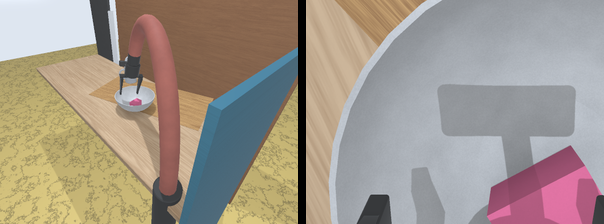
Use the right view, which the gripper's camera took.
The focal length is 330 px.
distance from camera to the block located at (546, 193)? (in cm) Just the number. 15.5
In this picture, how far from the camera is the surface at (448, 93)? (in cm) Just the number. 17.8
Of the surface at (343, 174) and the surface at (373, 20), which lies nearer to the camera? surface at (343, 174)
What is the direct line distance between the block located at (546, 193) and the bowl located at (504, 107)? (in cm) Just the number. 5.6
How far does the camera sit from the bowl located at (504, 107)? (in cm) Just the number. 19.0
Figure out whether the surface at (349, 56) or the surface at (466, 73) is nearer the camera. surface at (466, 73)
